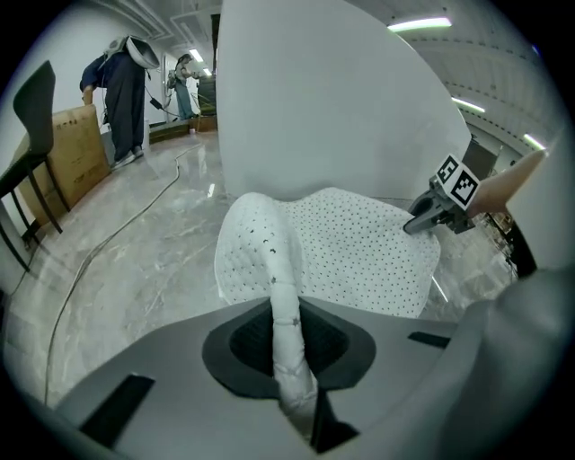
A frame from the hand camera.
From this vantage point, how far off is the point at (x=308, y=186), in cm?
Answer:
39.8 centimeters.
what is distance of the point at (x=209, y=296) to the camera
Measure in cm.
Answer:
Depth: 17.5 centimeters.
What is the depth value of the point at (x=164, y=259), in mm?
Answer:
Maybe 205 millimeters.
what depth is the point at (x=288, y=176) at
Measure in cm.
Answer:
Around 36.2 centimeters.
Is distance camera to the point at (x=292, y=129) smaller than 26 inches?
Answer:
yes
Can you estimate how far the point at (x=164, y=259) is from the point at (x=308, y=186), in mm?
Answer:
roughly 403 millimeters
